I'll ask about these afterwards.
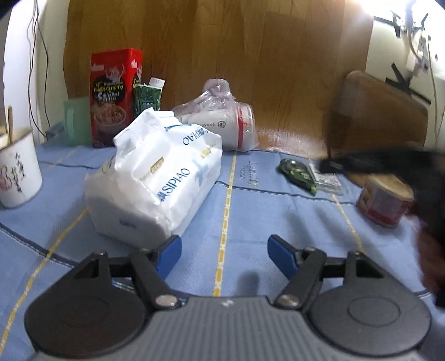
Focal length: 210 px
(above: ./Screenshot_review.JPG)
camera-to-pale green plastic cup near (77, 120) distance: 0.309 meters
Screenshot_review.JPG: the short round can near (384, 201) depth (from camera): 0.216 meters
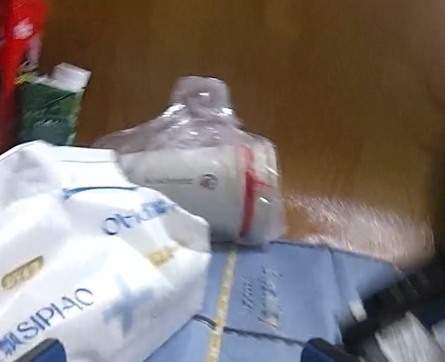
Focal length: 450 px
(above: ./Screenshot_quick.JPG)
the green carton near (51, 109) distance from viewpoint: 0.336 meters
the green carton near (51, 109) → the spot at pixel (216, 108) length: 0.145 meters
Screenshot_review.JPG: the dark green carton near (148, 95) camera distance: 0.310 meters
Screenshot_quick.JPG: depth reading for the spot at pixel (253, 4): 0.422 meters
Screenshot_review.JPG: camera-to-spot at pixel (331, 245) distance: 0.190 meters
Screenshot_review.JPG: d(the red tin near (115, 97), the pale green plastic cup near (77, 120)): 0.101 meters
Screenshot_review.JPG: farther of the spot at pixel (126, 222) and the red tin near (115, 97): The red tin near (115, 97)
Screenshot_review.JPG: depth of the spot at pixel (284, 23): 0.321 meters
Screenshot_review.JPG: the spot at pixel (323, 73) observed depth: 0.377 meters
